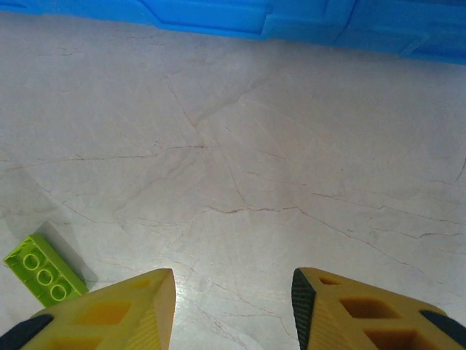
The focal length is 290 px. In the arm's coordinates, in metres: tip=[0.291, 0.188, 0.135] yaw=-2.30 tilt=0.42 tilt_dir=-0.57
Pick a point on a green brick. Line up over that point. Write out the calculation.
Green brick: pixel (34, 262)
Spot straight below the gripper: (245, 216)
Offset right in the image ≈ -0.168 m
Offset up in the image ≈ -0.037 m
Image right, in the arm's axes = (cos(yaw), sin(yaw)) = (cos(-2.30), sin(-2.30)) = (-0.666, -0.746)
Image up, in the arm's axes = (-sin(yaw), cos(yaw)) = (0.746, -0.666)
Move = offset right × image right + offset up × image up = -0.168 × (-0.666, -0.746) + (-0.037) × (0.746, -0.666) = (0.084, 0.150) m
Goal = tip + move = (0.291, 0.188) + (0.084, 0.150) = (0.375, 0.338) m
Distance to move = √(0.084² + 0.150²) = 0.172 m
Lined up before the move (within 0.02 m)? 0.172 ≥ 0.02, so no
